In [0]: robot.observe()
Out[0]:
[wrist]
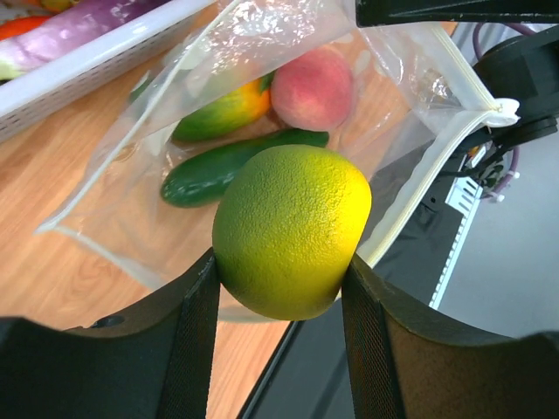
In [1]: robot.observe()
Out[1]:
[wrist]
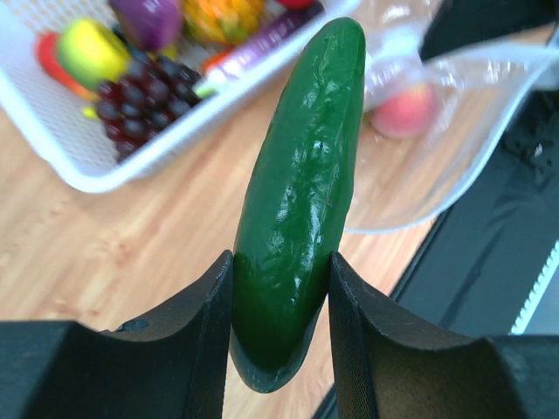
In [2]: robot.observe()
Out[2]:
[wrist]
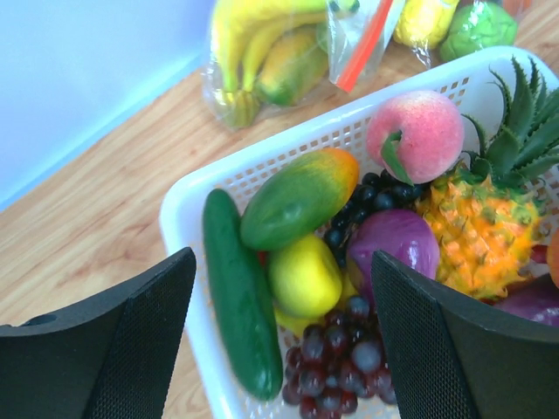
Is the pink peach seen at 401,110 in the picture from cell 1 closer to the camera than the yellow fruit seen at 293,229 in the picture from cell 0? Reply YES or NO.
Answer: NO
